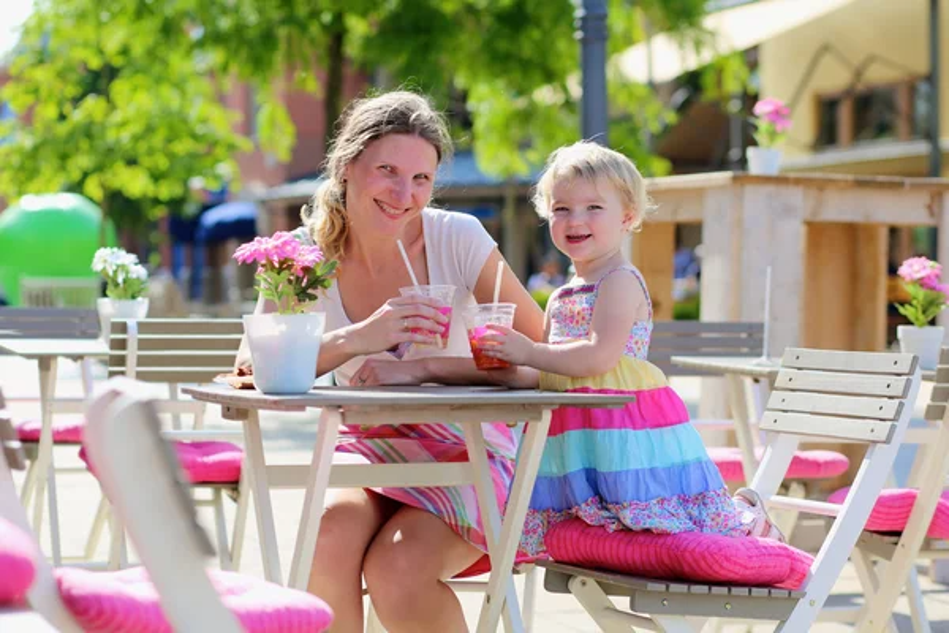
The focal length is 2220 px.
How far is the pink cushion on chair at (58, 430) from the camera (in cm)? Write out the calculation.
Endpoints: (16, 432), (82, 432)
Actual size ~ 24.0 cm
Size in the image = 82 - 16 = 66 px
Depth = focal length * actual size / size in the image = 2220 * 24.0 / 66 = 807.3 cm
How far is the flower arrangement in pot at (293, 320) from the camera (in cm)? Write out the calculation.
Endpoints: (283, 231), (296, 393)
Actual size ~ 32.6 cm
Size in the image = sqrt((296 - 283)**2 + (393 - 231)**2) = 163 px
Depth = focal length * actual size / size in the image = 2220 * 32.6 / 163 = 444.0 cm
